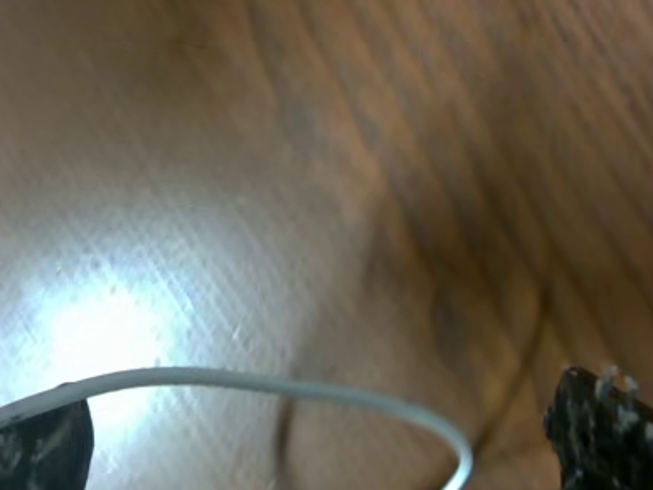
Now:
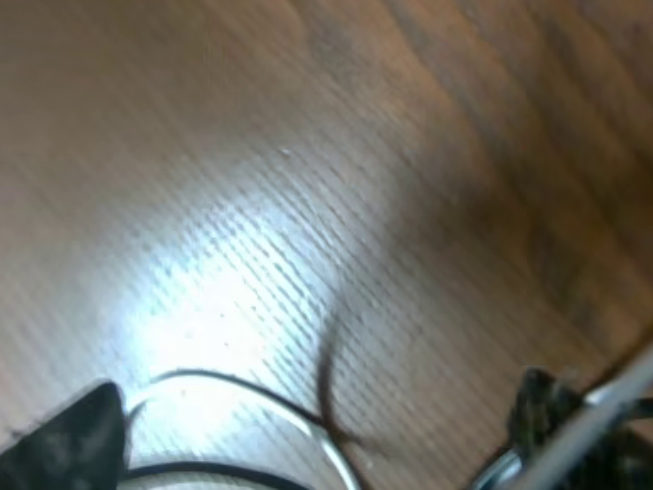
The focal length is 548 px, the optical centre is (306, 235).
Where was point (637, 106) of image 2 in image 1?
[523, 216]
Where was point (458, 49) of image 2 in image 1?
[398, 145]
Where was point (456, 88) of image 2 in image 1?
[392, 176]
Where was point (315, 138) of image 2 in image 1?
[270, 195]
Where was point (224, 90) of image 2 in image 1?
[196, 138]
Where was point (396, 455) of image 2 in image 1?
[296, 480]
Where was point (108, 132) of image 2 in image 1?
[77, 153]
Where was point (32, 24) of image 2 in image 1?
[21, 41]
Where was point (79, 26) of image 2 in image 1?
[68, 54]
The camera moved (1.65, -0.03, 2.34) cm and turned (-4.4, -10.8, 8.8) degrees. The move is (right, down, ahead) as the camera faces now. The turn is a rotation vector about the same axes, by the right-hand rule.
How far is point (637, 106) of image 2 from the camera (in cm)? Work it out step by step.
Same point in image 1: (523, 216)
Lens distortion: small
With the camera's turn undone = (523, 216) rotated by (4.4, 10.8, -8.8) degrees = (646, 124)
Parallax in y = 124 - 106 = 18 px
Pixels from centre = 124 - 235 = -111 px
Depth = (focal length * move down - pixels from centre * move ahead) / parallax = (548 * (-0.03) - (-111) * 2.34) / 18 = (-16.44 - (-259.74)) / 18 = 243.3 / 18 = 13.5 cm
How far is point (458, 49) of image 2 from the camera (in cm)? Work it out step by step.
Same point in image 1: (398, 145)
Lens distortion: small
With the camera's turn undone = (398, 145) rotated by (4.4, 10.8, -8.8) degrees = (492, 73)
Parallax in x = 492 - 458 = 34 px
Pixels from centre = 492 - 306 = 186 px
Depth = (focal length * move right - pixels from centre * move ahead) / parallax = (548 * 1.65 - 186 * 2.34) / 34 = (904.2 - 435.24) / 34 = 468.96 / 34 = 13.8 cm
